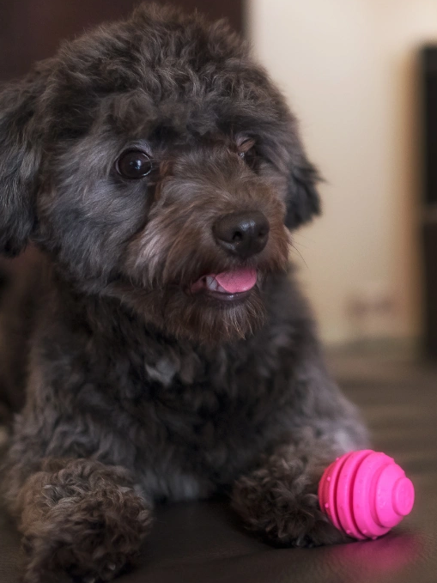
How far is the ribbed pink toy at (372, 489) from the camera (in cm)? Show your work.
Endpoints: (318, 494), (414, 494)
Real size ≈ 4.2 cm
Size in the image = 414 − 318 = 96 px
Focal length ≈ 950 px
Distance = focal length × real size ÷ size in the image = 950 × 4.2 ÷ 96 = 41.6 cm
